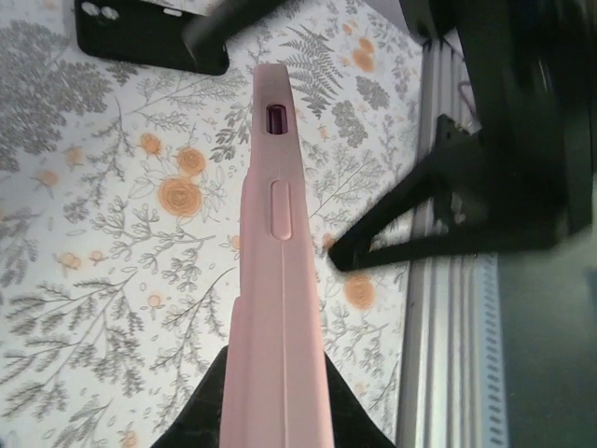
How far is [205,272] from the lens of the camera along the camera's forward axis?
336mm

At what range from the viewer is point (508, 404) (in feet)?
1.551

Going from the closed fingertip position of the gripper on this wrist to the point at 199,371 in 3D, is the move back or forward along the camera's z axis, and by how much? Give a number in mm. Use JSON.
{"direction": "back", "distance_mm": 20}

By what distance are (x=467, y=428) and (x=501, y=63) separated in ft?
1.340

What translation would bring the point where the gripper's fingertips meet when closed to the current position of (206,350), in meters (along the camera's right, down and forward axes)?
(-0.066, 0.065, 0.216)

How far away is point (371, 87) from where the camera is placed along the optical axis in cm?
58.8

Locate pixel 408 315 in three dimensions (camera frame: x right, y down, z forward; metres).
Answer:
(0.118, 0.099, 0.449)

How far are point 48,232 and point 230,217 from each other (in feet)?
0.498

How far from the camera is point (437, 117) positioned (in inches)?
25.51

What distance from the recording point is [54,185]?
0.965 ft

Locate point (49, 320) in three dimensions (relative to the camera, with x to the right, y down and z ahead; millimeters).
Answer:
(-169, 66, 259)

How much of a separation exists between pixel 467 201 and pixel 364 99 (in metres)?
0.440

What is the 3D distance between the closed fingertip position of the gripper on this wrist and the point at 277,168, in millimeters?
47

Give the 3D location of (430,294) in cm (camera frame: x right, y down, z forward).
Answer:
(15.0, 8.1, 47.8)

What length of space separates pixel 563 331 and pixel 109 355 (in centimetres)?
60.1

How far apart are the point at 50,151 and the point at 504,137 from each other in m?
0.310

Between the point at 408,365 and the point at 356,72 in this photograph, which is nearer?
the point at 408,365

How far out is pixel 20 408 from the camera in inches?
9.18

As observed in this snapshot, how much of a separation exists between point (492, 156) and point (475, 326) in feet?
1.270

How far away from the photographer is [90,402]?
255mm

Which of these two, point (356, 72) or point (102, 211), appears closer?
point (102, 211)

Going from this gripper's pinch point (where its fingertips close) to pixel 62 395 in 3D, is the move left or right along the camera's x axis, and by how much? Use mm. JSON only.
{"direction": "left", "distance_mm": 146}

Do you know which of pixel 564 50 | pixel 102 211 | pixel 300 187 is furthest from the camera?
pixel 102 211

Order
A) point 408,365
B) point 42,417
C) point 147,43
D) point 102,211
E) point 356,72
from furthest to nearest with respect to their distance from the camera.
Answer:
1. point 356,72
2. point 408,365
3. point 147,43
4. point 102,211
5. point 42,417

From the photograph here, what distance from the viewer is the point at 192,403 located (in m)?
0.065

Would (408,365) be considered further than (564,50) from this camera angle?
Yes

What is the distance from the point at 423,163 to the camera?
7.04 inches
